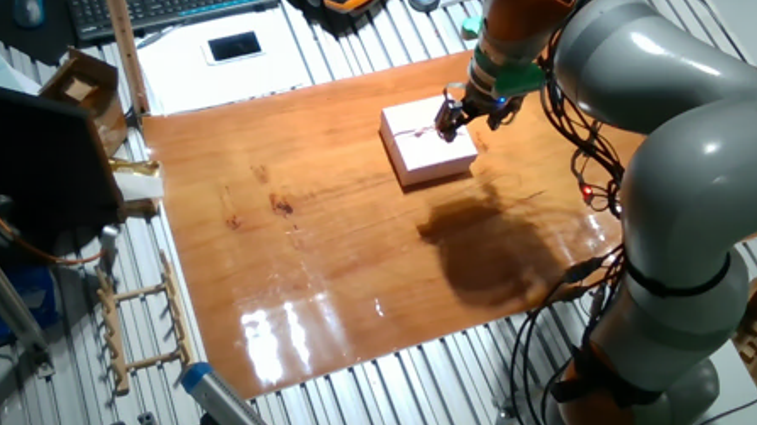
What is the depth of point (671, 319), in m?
0.829
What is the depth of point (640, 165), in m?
0.730
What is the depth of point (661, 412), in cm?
92.3
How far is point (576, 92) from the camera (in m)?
0.873
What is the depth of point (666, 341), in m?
0.853
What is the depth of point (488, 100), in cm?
119.8
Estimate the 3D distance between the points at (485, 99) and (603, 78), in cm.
37.4
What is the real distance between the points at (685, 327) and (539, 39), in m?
0.431
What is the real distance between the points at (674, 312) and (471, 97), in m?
0.517
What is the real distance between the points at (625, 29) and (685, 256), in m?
0.257
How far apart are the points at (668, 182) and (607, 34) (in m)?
0.214
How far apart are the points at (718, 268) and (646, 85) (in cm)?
20.4
